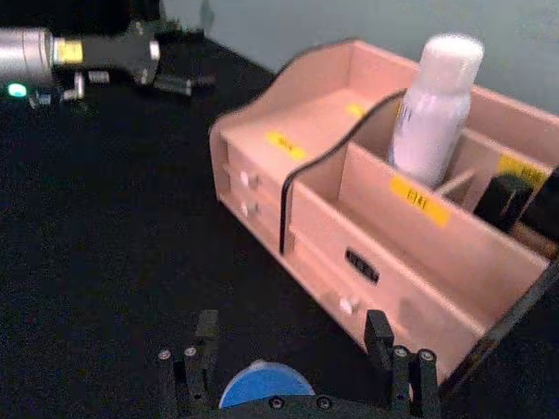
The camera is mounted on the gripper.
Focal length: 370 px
How far does the point @ (264, 386) sit from the surface at (236, 279)?
Somewhere around 12.7 centimeters.

Give the depth of the surface at (236, 279) relative to the camera.
Maybe 32.2 centimeters.

Which is nearer to us in this shot, the surface at (326, 258) or the surface at (297, 97)?
The surface at (326, 258), by the look of it.

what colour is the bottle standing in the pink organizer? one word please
white

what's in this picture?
a pink desktop organizer with small drawers and yellow labels sits on a black surface holding a white bottle and some dark items, with a round blue object by the gripper and part of another robot arm at the upper left.

Depth reading at the point @ (264, 386)?
The camera is 20.4 centimeters from the point @ (264, 386).

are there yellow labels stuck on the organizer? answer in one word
yes

